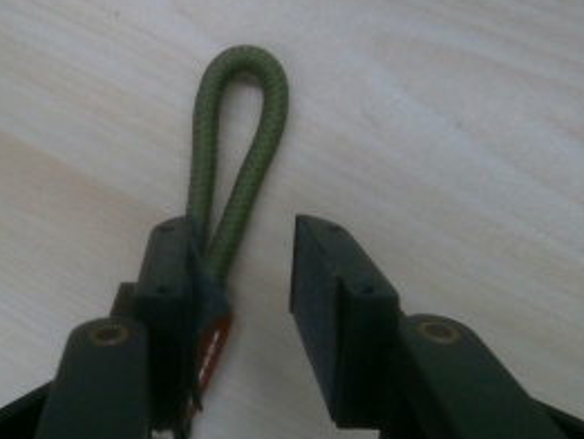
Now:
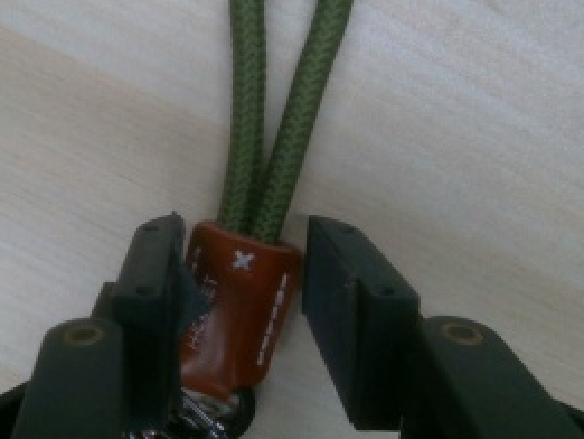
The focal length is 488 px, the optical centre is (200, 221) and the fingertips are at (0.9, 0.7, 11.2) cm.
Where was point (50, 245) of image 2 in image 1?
[34, 304]
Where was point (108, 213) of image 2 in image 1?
[80, 280]
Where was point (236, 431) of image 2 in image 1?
out of view
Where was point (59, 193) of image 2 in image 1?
[43, 263]
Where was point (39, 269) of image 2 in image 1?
[24, 324]
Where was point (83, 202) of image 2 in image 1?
[62, 271]
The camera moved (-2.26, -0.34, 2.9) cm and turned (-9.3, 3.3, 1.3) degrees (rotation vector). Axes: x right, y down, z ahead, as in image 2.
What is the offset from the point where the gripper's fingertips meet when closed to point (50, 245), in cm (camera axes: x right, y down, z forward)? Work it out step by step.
In image 1: (34, 304)
Lens distortion: small
Without the rotation = (34, 304) rotated by (9.3, -3.3, -1.3) degrees = (6, 229)
Parallax in x = 6 - 50 = -44 px
Pixels from centre = 6 - 200 = -194 px
Depth = (focal length · move right - pixels from centre · move ahead) / parallax = (488 · (-2.26) - (-194) · 2.9) / (-44) = (-1102.88 - (-562.6)) / (-44) = -540.28 / (-44) = 12.3 cm
Right of the camera = (x - centre x) · depth / focal length = (50 - 200) · 12.3 / 488 = -3.8 cm
Down from the camera = (y - centre y) · depth / focal length = (245 - 221) · 12.3 / 488 = 0.6 cm
From the fingertips = (right, down, depth) - fingertips = (-3.8, 0.6, 12.3) - (0.9, 0.7, 11.2) = (-4.7, -0.1, 1.1) cm
Between the fingers? maybe
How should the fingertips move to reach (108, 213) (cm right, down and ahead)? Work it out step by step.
In image 1: (80, 280)
Lens distortion: small
Without the rotation = (80, 280) rotated by (9.3, -3.3, -1.3) degrees = (51, 204)
Parallax in x = 51 - 108 = -57 px
Pixels from centre = 51 - 200 = -149 px
Depth = (focal length · move right - pixels from centre · move ahead) / parallax = (488 · (-2.26) - (-149) · 2.9) / (-57) = (-1102.88 - (-432.1)) / (-57) = -670.78 / (-57) = 11.8 cm
Right of the camera = (x - centre x) · depth / focal length = (108 - 200) · 11.8 / 488 = -2.2 cm
Down from the camera = (y - centre y) · depth / focal length = (213 - 221) · 11.8 / 488 = -0.2 cm
From the fingertips = (right, down, depth) - fingertips = (-2.2, -0.2, 11.8) - (0.9, 0.7, 11.2) = (-3.1, -0.9, 0.6) cm
Between the fingers? maybe
